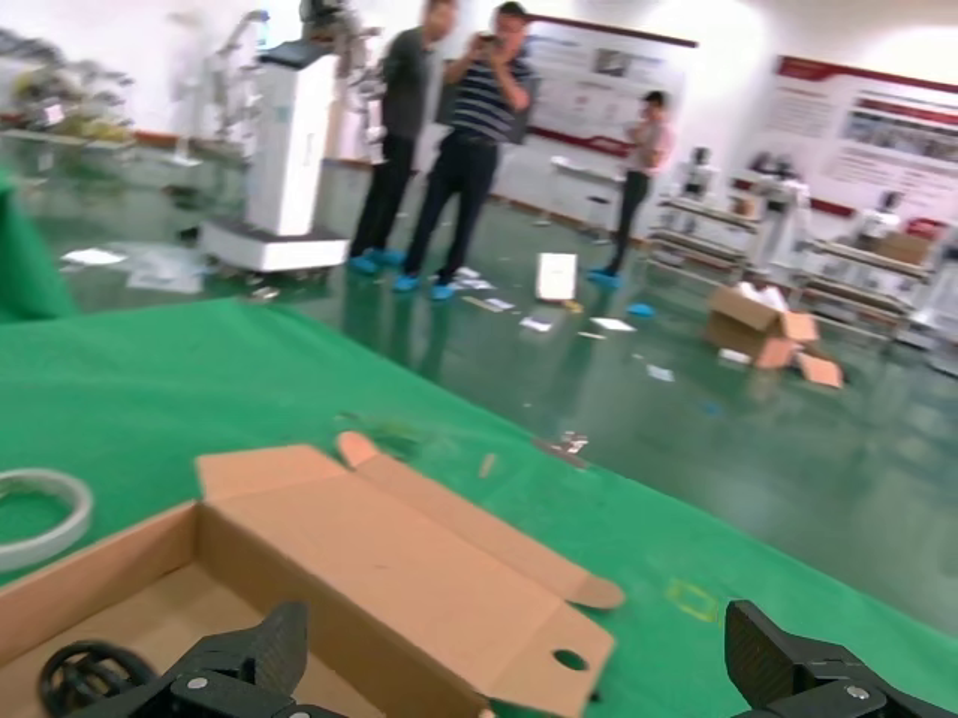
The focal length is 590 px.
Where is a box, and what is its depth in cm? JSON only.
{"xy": [437, 621], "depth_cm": 37.1}
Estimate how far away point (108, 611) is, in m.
0.364
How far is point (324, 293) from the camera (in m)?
3.329
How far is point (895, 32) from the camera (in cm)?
469.8
